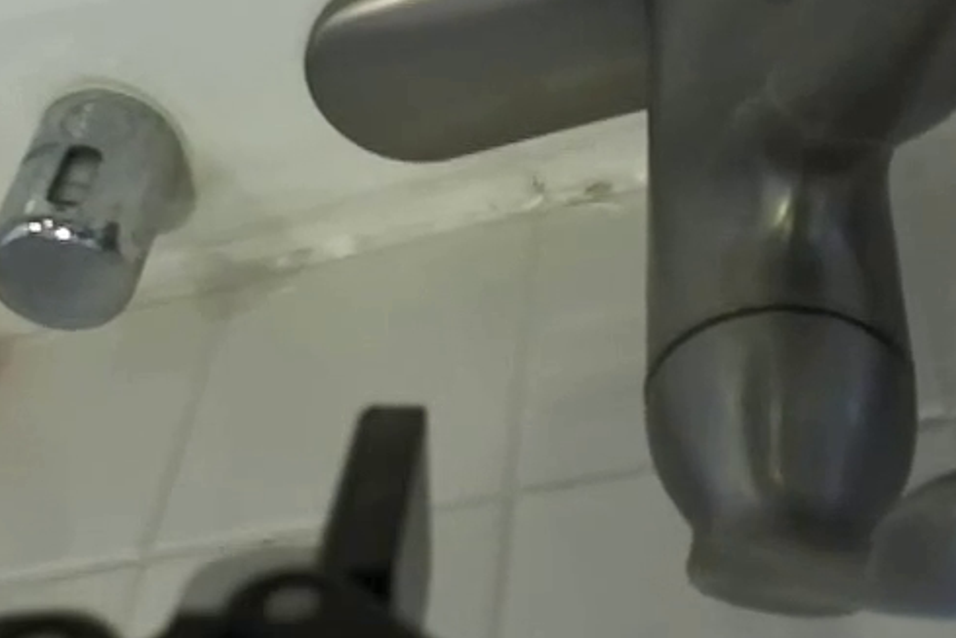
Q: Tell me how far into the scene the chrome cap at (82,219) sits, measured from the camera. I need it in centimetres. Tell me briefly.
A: The distance from the camera to the chrome cap at (82,219) is 38.2 centimetres.
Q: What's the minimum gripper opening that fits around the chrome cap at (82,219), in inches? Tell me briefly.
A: The chrome cap at (82,219) measures 1.6 inches across.
